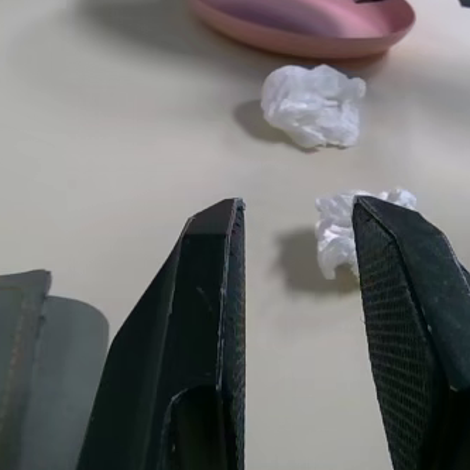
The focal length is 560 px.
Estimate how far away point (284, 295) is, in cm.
22.1
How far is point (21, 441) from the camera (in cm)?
13.3
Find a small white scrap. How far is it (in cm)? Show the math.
Pixel: (311, 103)
Edges: (261, 106), (357, 106)
Apparent span = 357 - 261 = 96 px
Actual span ~ 5.7 cm
Distance from the camera = focal length * actual span / apparent span = 560 * 5.7 / 96 = 33.2 cm
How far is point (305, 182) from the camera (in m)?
0.285
